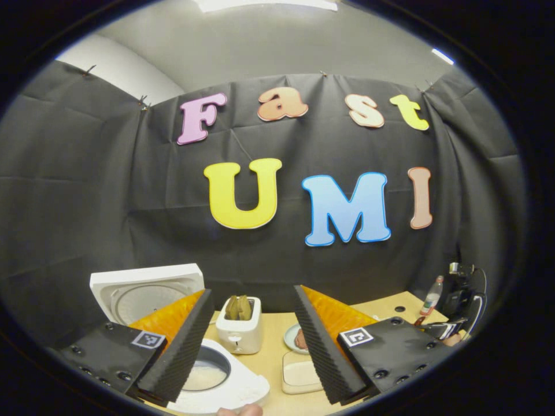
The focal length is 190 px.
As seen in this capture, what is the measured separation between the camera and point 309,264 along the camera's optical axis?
0.75 metres

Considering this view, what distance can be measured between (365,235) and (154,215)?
3.314 feet

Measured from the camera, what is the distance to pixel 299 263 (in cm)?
75.1

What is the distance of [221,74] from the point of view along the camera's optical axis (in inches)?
67.50

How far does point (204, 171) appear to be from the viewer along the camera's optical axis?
2.650 feet

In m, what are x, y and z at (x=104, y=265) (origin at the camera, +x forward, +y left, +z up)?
(0.566, 0.837, -0.331)

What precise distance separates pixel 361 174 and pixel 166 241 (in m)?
0.98

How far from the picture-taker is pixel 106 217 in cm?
63.1

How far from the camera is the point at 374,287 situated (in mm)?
708

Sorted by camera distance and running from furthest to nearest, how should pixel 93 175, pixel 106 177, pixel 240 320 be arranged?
pixel 106 177 → pixel 93 175 → pixel 240 320

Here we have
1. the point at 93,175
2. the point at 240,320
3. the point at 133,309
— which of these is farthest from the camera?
the point at 93,175

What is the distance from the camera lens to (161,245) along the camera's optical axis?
794 mm

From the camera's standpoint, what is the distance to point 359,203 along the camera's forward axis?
27.86 inches

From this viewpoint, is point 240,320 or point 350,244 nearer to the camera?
point 240,320

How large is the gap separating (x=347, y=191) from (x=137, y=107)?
4.639ft

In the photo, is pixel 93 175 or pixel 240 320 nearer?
pixel 240 320

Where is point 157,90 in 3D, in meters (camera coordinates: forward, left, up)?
(1.346, 1.284, 1.558)

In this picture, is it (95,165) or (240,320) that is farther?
(95,165)

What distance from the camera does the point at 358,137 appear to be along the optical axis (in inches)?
28.35

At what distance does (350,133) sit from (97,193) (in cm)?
125.6

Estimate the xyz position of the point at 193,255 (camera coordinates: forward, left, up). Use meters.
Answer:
(0.783, 0.394, -0.257)

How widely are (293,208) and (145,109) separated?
127.6cm

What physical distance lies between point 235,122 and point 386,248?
38.35 inches
